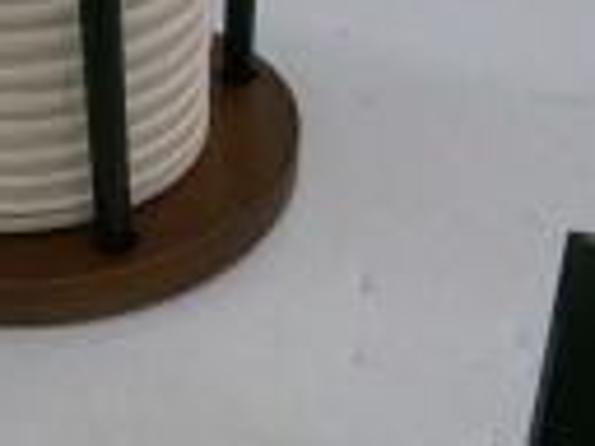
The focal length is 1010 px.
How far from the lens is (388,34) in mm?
274

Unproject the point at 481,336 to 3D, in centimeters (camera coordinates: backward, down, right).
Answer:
(-18.5, 2.0, 3.1)

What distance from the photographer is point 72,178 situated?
0.178 metres

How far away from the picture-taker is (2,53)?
0.524ft

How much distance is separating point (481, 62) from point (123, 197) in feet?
0.392

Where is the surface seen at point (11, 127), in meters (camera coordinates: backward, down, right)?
(-0.168, -0.017, -0.048)

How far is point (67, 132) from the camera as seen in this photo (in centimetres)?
17.2

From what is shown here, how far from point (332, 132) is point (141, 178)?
0.060 m

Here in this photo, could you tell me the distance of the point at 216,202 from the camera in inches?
7.64

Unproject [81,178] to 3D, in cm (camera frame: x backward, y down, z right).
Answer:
(-17.9, -0.8, -3.8)

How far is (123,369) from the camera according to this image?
172mm

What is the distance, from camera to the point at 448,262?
0.661 ft

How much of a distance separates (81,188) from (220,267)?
31 mm

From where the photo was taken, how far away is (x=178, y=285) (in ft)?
0.611

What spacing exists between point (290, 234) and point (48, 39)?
66mm

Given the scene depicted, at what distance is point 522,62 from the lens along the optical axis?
0.265m
